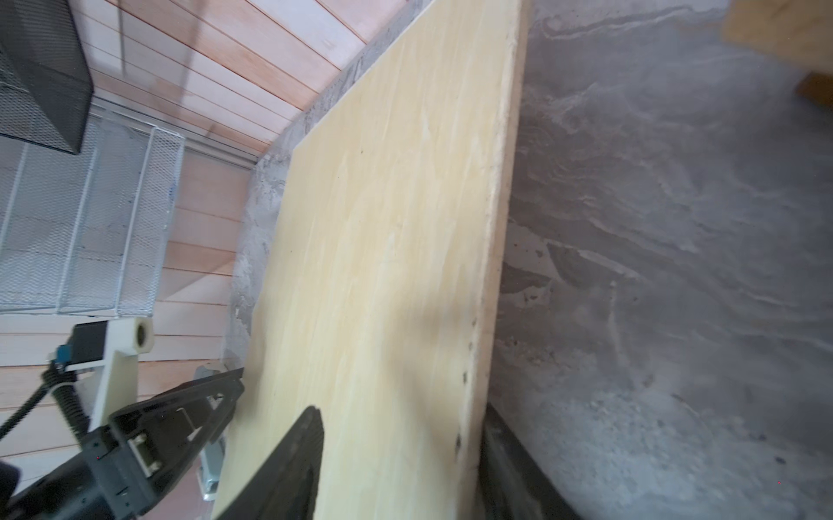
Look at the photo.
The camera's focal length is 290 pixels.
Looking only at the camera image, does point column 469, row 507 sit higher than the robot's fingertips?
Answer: No.
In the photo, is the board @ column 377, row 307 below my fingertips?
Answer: No.
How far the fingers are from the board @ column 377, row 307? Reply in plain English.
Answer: My estimate: 0.048 meters.
